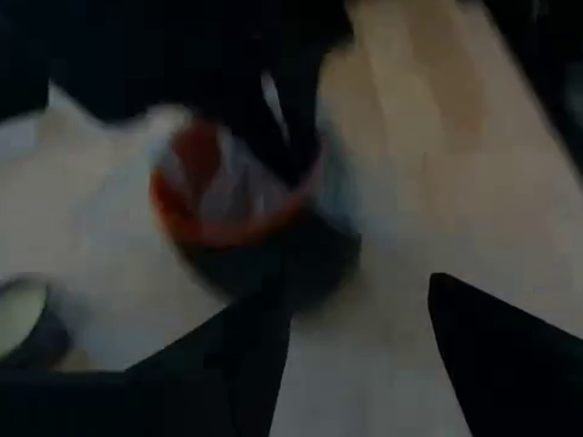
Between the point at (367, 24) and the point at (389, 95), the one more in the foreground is the point at (389, 95).
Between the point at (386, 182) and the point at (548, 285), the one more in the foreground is the point at (548, 285).
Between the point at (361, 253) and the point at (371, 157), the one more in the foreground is the point at (361, 253).
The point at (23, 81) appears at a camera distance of 141 mm.
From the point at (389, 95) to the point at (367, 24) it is 102 mm.
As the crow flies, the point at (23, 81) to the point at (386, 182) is 213 mm.
